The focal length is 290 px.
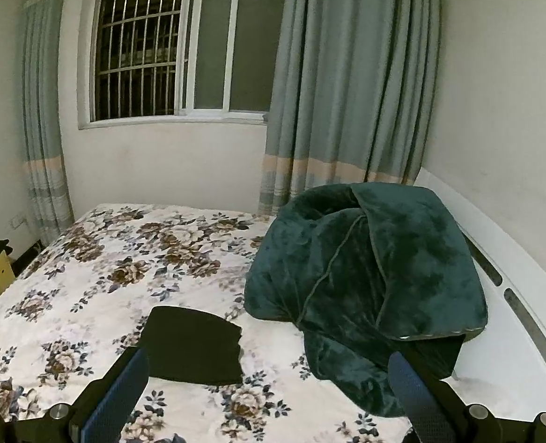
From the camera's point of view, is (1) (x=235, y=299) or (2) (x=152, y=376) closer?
(2) (x=152, y=376)

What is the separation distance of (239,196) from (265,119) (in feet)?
1.625

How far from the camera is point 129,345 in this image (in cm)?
72.5

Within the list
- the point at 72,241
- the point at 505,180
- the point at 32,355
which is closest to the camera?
the point at 32,355

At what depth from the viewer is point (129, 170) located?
1.708 meters

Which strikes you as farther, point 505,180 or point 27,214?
point 27,214

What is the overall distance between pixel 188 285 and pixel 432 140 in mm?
1446

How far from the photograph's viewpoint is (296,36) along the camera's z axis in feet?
4.091

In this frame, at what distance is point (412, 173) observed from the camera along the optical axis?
60.95 inches

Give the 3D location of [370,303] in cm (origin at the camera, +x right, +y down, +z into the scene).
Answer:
(30.8, 24.9, 83.8)

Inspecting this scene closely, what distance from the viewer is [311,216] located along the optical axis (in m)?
1.087

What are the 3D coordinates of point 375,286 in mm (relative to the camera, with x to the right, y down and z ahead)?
(332, 200, 869)

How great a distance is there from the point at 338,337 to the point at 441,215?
1.926ft

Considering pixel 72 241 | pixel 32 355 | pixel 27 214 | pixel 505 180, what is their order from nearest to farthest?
1. pixel 32 355
2. pixel 505 180
3. pixel 72 241
4. pixel 27 214

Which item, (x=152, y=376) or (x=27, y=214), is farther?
(x=27, y=214)

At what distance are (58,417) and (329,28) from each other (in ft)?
5.531

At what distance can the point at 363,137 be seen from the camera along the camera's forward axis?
1466 millimetres

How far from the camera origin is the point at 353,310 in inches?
32.37

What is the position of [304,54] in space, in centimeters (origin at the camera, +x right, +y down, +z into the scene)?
(15.9, -88.3, 131.4)

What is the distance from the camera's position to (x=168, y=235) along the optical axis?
1.280 metres

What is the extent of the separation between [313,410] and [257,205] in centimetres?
128.8

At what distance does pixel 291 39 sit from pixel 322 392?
152.0cm
